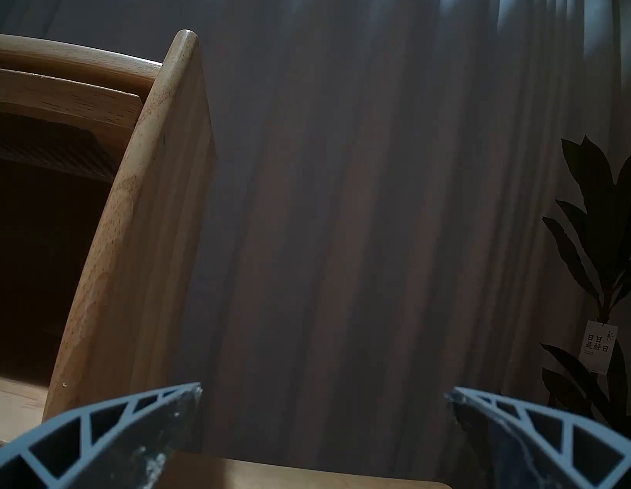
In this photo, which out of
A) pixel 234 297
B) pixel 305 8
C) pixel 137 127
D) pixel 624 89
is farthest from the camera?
pixel 624 89

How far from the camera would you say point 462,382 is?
1078mm

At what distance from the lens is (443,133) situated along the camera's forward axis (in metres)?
1.128

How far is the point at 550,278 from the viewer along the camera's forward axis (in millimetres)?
1161

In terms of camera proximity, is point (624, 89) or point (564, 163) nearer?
point (564, 163)

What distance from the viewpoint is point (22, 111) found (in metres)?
0.193

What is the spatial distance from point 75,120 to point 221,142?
896 mm

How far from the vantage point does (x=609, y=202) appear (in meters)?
0.887

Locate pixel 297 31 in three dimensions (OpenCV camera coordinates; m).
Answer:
(-0.057, -0.640, 1.128)

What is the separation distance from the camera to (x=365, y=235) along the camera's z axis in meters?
1.069

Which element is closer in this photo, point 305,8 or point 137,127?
point 137,127

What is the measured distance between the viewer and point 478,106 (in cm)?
116.1

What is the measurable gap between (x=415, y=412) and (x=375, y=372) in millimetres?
182

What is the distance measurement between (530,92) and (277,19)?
0.836m

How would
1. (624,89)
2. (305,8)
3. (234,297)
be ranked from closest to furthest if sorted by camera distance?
(234,297), (305,8), (624,89)

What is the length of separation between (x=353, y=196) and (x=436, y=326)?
0.451m

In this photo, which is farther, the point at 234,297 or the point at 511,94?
the point at 511,94

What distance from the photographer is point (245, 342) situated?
3.307 ft

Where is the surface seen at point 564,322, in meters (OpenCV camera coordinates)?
(0.833, 0.250, 1.157)

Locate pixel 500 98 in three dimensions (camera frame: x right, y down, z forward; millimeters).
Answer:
(588, -475, 1168)

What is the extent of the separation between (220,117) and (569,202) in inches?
44.98

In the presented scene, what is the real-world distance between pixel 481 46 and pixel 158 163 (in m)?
1.309

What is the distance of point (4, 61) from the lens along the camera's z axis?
20.7cm
